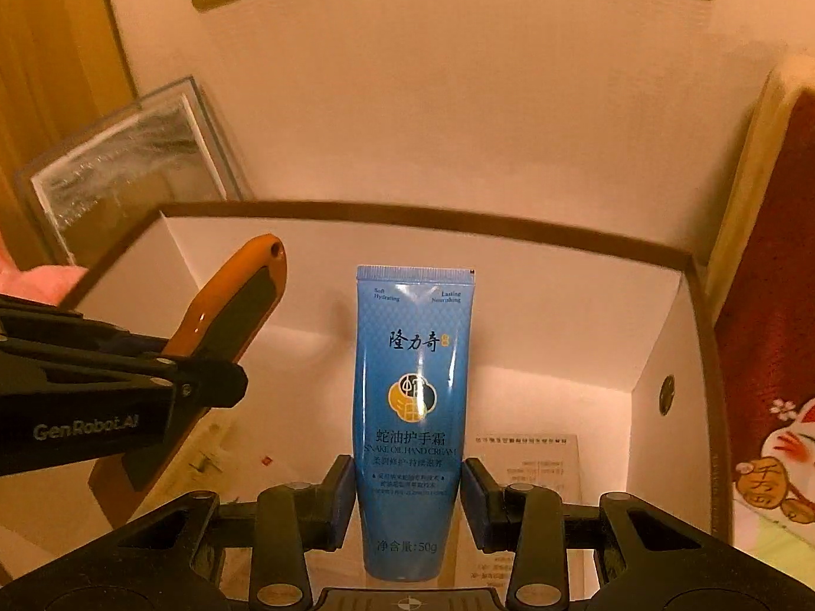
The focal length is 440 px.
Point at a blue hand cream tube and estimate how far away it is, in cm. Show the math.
Position in the image: (414, 314)
Edge pixels: (353, 422), (464, 425)
Size in pixels = √((464 - 353)² + (425 - 422)²) = 111 px
True size ≈ 3.6 cm
Distance from the camera = focal length · true size / size in pixels = 440 · 3.6 / 111 = 14.3 cm
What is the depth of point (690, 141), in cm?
27.0
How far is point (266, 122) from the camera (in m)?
0.397
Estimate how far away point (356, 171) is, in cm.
41.5
